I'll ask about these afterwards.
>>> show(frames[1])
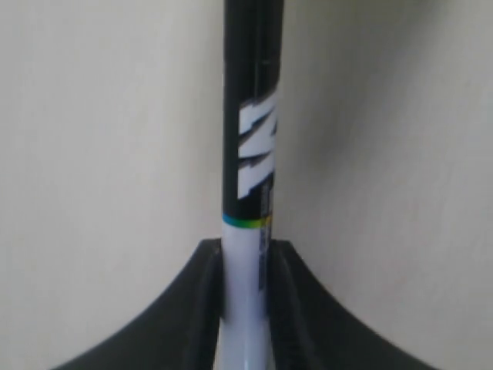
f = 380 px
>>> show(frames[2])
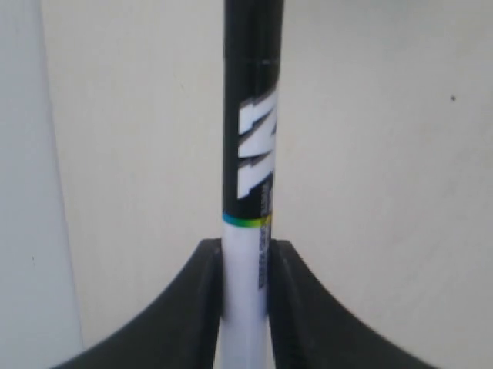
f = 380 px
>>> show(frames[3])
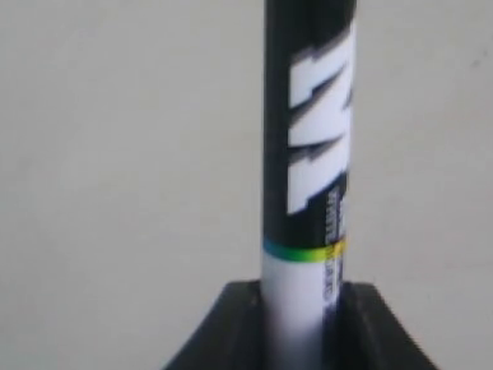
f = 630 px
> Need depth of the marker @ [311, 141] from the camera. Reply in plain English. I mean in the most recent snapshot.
Measured from the camera, the marker @ [311, 141] is 91 millimeters away.
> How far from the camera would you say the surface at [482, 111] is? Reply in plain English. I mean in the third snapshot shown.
The camera depth at the surface at [482, 111] is 226 millimeters.
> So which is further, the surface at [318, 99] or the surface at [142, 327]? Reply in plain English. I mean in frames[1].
Ranking the surface at [318, 99] and the surface at [142, 327] by depth, the farther comes out as the surface at [318, 99].
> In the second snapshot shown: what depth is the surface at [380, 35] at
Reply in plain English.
The distance from the camera to the surface at [380, 35] is 154 millimeters.
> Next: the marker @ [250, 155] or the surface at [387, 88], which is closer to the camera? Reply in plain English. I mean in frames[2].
Of the marker @ [250, 155] and the surface at [387, 88], the shallower in depth is the marker @ [250, 155].
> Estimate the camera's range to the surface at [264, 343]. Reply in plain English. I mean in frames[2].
From the lens, the surface at [264, 343] is about 110 millimeters away.
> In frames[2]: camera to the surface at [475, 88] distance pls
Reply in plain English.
The camera sees the surface at [475, 88] at a depth of 142 millimeters.
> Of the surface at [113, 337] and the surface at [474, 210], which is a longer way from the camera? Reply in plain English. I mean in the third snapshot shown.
For the surface at [113, 337] versus the surface at [474, 210], the deeper object is the surface at [113, 337].
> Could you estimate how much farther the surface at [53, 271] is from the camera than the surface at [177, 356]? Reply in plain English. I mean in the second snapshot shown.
The surface at [53, 271] sits deeper in the scene than the surface at [177, 356], by 320 millimeters.
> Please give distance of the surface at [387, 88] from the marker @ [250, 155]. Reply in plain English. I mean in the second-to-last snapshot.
The surface at [387, 88] and the marker @ [250, 155] are 95 millimeters apart.
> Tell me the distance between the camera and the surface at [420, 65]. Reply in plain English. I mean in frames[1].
The surface at [420, 65] is at a depth of 108 millimeters.
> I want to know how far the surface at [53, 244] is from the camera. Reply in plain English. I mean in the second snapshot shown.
The distance between the lens and the surface at [53, 244] is 368 millimeters.
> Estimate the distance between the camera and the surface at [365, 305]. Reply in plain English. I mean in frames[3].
The range from the camera to the surface at [365, 305] is 104 millimeters.
